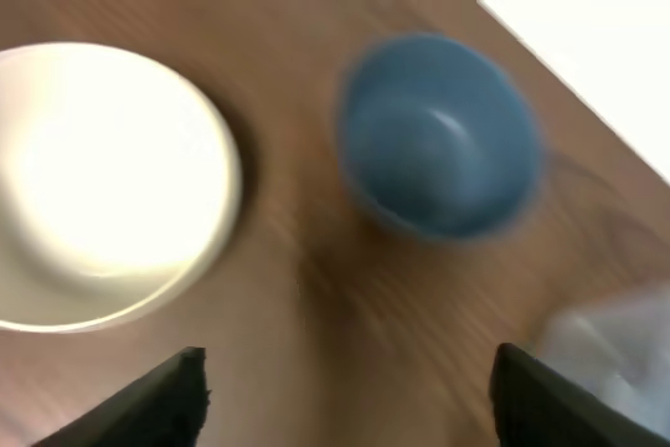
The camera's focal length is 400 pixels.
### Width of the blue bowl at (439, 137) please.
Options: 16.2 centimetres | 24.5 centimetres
16.2 centimetres

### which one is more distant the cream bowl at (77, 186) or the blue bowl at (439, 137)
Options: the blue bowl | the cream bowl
the blue bowl

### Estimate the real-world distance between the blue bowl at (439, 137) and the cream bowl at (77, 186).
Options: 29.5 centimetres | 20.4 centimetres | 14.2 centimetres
29.5 centimetres

